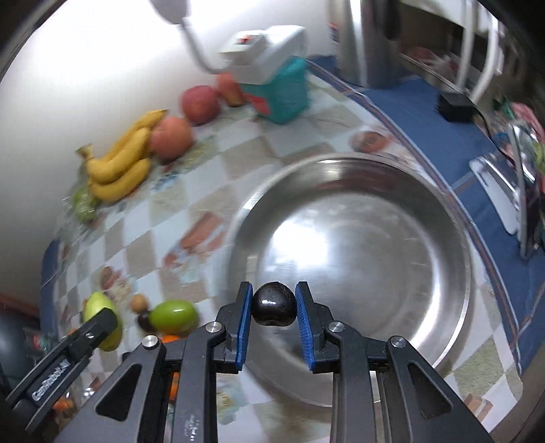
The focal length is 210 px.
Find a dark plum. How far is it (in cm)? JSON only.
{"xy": [274, 304], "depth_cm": 11.3}
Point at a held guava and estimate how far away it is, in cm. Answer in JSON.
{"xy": [98, 301], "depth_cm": 12.6}
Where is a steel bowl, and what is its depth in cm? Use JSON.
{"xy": [375, 222], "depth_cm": 19.4}
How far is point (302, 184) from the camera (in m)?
0.21
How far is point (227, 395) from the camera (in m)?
0.17
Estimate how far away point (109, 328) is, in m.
0.12
